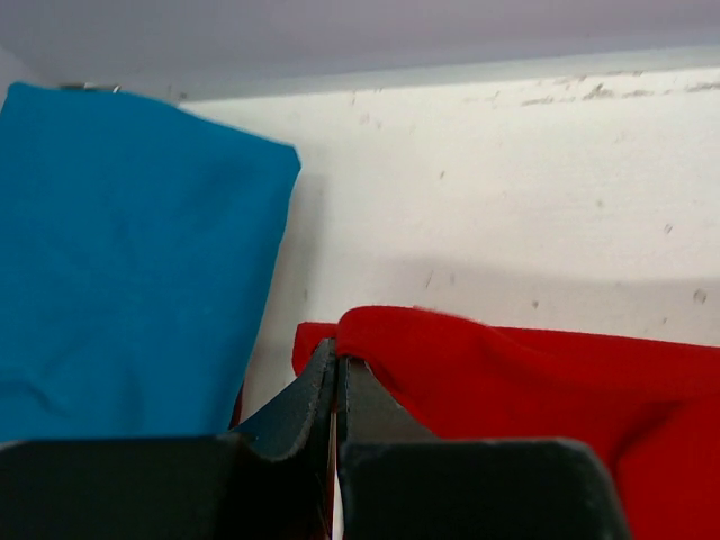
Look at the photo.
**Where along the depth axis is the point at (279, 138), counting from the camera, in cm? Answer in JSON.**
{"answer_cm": 33.6}

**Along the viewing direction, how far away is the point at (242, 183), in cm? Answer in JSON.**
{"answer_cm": 25.2}

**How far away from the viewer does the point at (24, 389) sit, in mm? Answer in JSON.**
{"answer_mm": 227}

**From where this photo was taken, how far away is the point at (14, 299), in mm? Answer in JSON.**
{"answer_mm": 235}

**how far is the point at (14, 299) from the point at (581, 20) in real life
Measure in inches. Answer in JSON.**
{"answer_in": 15.4}

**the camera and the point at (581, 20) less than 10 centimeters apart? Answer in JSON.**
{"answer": false}

